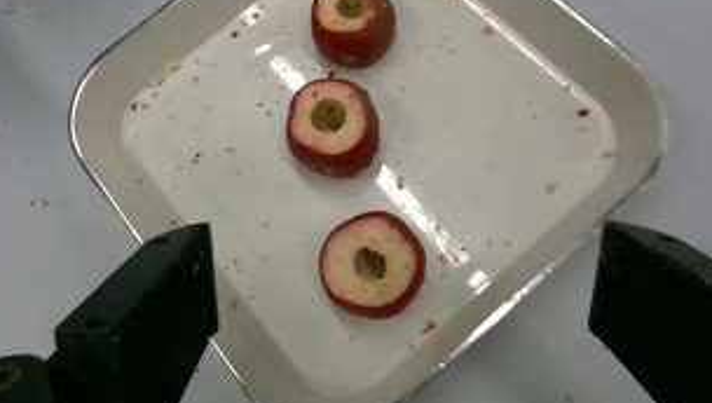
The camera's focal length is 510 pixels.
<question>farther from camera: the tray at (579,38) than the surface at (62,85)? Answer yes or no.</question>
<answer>No.</answer>
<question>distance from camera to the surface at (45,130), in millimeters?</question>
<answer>Approximately 192 millimeters.</answer>
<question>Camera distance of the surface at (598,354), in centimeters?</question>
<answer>Approximately 14.9 centimeters.</answer>
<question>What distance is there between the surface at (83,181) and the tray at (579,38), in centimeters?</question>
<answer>Approximately 17.7 centimeters.</answer>
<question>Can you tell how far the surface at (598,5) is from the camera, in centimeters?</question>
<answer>Approximately 18.2 centimeters.</answer>
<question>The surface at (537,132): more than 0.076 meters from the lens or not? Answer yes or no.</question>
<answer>Yes.</answer>
